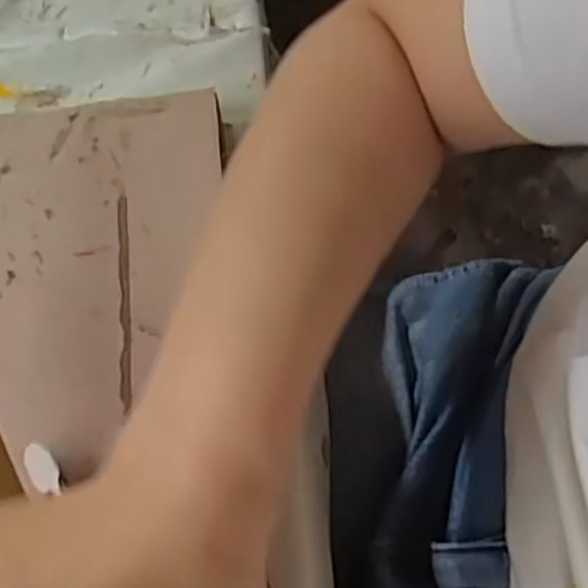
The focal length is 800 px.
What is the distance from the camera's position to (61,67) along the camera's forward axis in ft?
1.528

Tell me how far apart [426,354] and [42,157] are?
0.729ft

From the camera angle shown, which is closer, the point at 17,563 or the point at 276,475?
the point at 17,563

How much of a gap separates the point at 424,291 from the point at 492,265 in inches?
1.84

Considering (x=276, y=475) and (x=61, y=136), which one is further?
(x=61, y=136)

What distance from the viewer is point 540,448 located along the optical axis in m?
0.341

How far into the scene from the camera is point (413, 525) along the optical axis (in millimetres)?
398

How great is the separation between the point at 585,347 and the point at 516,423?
0.162 feet

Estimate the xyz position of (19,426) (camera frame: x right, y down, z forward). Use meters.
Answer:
(-0.116, 0.056, 0.332)

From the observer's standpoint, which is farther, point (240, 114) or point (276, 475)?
point (240, 114)

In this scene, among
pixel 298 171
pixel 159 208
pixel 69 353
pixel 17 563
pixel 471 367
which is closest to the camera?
pixel 17 563

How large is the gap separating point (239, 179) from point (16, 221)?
16.2cm

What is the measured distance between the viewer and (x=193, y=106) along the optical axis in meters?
0.415

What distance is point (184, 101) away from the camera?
419mm

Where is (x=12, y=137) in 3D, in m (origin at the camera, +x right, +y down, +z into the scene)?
(-0.147, -0.082, 0.413)

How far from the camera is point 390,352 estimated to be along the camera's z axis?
428 millimetres

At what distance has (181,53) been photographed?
0.467 metres

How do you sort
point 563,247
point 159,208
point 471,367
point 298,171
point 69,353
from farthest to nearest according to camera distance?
point 563,247, point 471,367, point 159,208, point 69,353, point 298,171

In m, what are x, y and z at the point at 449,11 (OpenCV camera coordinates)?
(0.058, -0.105, 0.303)

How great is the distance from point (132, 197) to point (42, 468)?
14.1 cm

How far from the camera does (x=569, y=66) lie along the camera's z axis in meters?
0.249

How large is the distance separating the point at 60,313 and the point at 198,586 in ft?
0.639

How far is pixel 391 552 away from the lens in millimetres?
391
